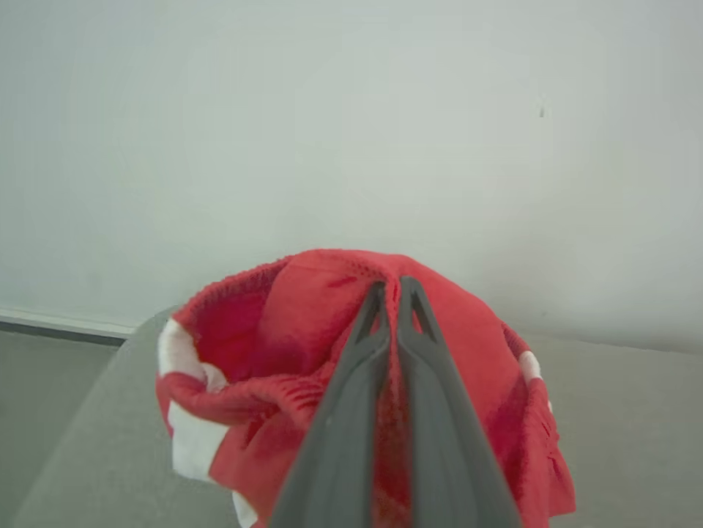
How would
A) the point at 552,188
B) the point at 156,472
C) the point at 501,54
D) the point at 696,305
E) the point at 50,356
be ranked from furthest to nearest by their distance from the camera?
the point at 50,356
the point at 696,305
the point at 552,188
the point at 501,54
the point at 156,472

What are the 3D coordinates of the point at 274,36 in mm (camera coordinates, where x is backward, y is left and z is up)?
(-361, 75, 223)

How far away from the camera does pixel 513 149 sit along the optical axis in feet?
1.342

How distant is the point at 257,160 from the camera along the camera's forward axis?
440 millimetres

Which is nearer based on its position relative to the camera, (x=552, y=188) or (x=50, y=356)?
(x=552, y=188)

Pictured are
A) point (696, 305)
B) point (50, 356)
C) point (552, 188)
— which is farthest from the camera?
point (50, 356)

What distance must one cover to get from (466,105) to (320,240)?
9.89 inches

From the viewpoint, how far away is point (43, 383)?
0.618m

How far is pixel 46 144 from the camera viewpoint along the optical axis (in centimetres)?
44.1

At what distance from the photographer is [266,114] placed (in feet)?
1.334

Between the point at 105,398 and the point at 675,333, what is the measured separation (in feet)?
2.926

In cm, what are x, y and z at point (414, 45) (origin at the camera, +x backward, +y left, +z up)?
(-35.5, -6.3, 21.9)

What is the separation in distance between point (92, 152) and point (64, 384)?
1.375 ft

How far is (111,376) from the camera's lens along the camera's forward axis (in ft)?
1.236

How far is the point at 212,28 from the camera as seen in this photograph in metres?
0.360

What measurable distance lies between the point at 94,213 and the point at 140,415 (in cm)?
29.6

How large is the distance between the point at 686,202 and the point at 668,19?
9.69 inches

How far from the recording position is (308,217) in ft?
1.584

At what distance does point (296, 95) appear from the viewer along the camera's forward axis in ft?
1.288

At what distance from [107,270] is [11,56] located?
286 millimetres

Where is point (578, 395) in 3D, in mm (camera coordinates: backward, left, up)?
(-386, -271, -157)

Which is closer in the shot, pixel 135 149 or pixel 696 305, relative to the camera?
pixel 135 149
